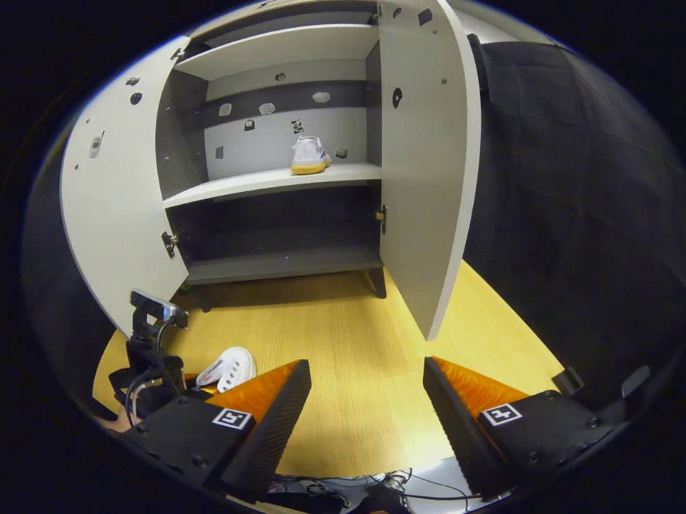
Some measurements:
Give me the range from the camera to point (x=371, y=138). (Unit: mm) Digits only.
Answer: 517
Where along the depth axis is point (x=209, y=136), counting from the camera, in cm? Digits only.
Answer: 51.5
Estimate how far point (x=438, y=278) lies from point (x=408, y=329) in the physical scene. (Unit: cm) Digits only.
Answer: 26.6
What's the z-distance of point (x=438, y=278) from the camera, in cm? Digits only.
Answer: 23.3
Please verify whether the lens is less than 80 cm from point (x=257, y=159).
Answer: Yes
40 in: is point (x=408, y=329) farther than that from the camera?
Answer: No
